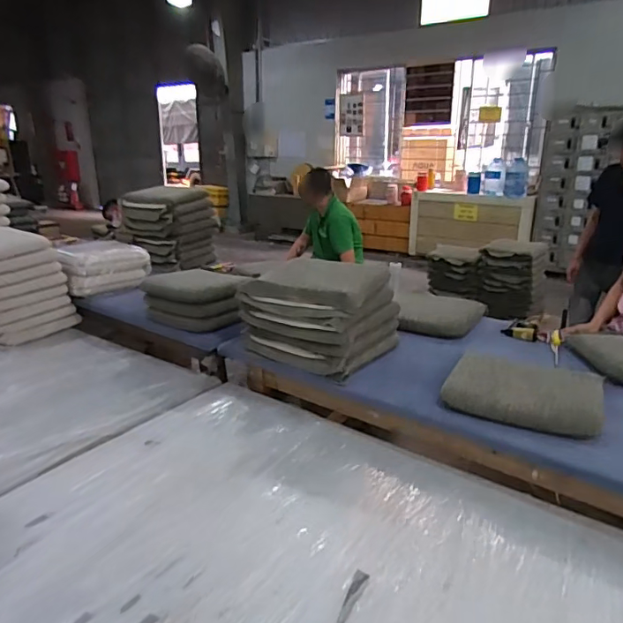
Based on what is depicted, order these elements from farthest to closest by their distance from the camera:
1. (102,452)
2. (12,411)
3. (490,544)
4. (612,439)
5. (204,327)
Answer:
(204,327) → (12,411) → (102,452) → (612,439) → (490,544)

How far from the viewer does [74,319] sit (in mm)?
2646

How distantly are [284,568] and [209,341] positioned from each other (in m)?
1.131

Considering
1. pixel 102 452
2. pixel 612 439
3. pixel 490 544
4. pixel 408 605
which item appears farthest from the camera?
pixel 102 452

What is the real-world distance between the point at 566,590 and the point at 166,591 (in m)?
0.866

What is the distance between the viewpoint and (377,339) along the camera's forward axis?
1836 mm

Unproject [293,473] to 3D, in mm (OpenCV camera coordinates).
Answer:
(-53, 472, 1472)

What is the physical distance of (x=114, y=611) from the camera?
1.054m

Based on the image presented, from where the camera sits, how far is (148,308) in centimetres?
225.4

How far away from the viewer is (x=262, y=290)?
1.769 metres

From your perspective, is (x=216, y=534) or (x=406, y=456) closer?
(x=216, y=534)

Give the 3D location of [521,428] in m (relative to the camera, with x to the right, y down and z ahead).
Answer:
(0.604, 0.337, 1.455)

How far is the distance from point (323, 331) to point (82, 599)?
0.995 meters

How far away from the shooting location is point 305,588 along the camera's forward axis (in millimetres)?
1101

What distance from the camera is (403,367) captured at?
1.825 metres

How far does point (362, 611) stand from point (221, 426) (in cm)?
83.0

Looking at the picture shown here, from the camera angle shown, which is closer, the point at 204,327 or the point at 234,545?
the point at 234,545

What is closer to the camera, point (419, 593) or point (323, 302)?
point (419, 593)

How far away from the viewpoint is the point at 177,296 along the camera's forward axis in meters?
2.143

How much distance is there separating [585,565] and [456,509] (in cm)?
30.3

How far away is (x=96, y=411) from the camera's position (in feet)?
5.798

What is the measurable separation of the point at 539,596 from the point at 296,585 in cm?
52.1

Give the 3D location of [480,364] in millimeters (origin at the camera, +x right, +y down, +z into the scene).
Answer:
(570, 180, 1705)
